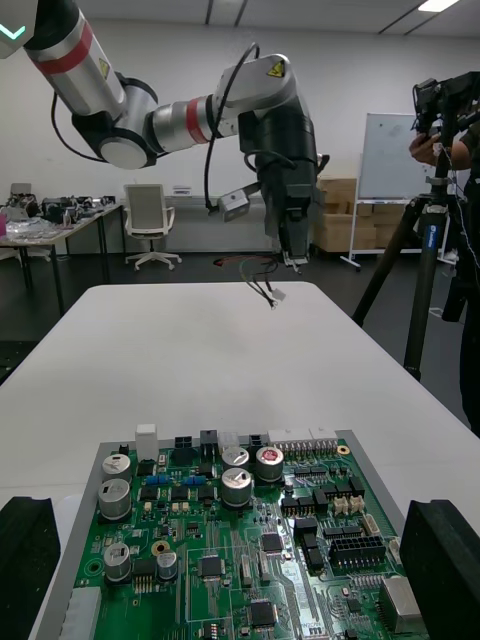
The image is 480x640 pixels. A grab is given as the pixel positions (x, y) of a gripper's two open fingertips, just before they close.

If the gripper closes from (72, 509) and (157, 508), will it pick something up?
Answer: Yes

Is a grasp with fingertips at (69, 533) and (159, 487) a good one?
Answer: Yes

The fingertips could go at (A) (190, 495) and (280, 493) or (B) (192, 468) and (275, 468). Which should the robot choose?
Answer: A

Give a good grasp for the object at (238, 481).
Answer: [[202, 494], [268, 495]]

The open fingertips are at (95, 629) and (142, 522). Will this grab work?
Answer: Yes

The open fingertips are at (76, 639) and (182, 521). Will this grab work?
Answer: No

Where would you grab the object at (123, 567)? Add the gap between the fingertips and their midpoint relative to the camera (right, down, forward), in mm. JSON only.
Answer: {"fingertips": [[93, 535], [190, 615]], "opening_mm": 70, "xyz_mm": [-48, 123, 191]}

